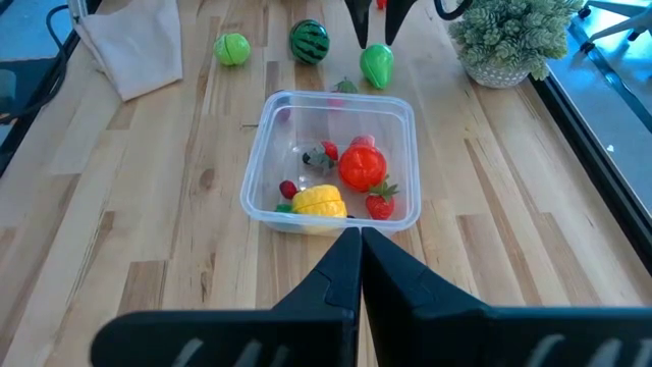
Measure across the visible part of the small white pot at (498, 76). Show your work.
True size ≈ 7.5 cm
Edges: (467, 72), (522, 80)
Apparent size = √((522 − 467)² + (80 − 72)²) = 56 px
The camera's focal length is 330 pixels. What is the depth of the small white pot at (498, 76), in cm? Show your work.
Distance = focal length × true size / apparent size = 330 × 7.5 / 56 = 44.2 cm
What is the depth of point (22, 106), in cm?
46.5
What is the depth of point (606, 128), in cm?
157.5
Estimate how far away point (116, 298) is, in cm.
32.0
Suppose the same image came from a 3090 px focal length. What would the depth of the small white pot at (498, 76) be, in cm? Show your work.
Distance = focal length × true size / apparent size = 3090 × 7.5 / 56 = 413.8 cm
